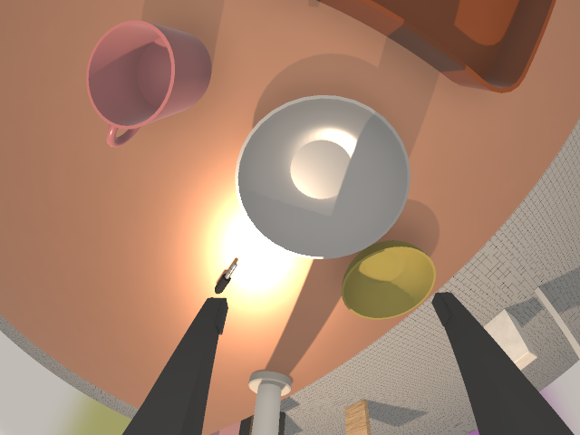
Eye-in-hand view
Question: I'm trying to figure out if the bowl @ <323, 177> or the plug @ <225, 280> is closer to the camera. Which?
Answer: The bowl is in front.

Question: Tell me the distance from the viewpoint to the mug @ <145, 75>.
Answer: About 248 mm.

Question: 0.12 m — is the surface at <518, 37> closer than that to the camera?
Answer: No.

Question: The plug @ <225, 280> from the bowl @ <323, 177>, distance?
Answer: Approximately 192 mm.

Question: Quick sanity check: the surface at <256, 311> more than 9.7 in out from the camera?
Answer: Yes.

